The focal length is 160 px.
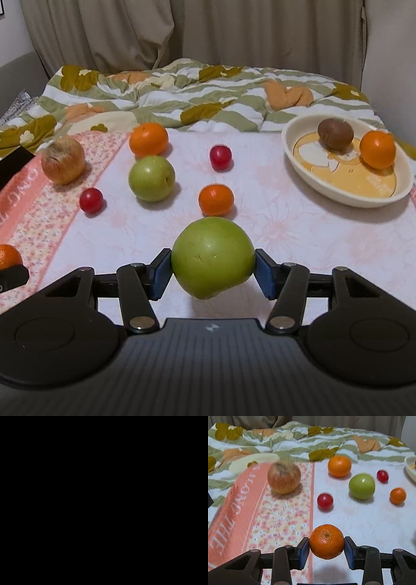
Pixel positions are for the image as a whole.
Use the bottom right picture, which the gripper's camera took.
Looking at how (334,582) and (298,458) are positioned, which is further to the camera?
(298,458)

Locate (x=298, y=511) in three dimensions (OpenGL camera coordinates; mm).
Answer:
(-25, -19, -293)

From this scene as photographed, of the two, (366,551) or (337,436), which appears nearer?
(366,551)

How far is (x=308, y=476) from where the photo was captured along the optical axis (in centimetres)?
37.7

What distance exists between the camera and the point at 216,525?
0.223 meters

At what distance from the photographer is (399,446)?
1.001 meters

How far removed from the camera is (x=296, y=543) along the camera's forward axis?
23.9 cm

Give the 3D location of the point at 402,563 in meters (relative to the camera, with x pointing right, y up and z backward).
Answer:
(0.052, -0.037, -0.074)

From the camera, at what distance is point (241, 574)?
0.067 m

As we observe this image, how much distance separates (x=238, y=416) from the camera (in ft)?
3.834

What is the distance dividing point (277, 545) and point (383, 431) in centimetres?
163.6

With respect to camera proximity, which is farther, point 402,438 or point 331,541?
point 402,438

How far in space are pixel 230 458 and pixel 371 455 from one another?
0.854 meters

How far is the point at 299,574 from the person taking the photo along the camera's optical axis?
0.655 ft

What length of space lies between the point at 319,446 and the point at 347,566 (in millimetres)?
859

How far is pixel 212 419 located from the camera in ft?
3.834

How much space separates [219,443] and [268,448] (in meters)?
0.391
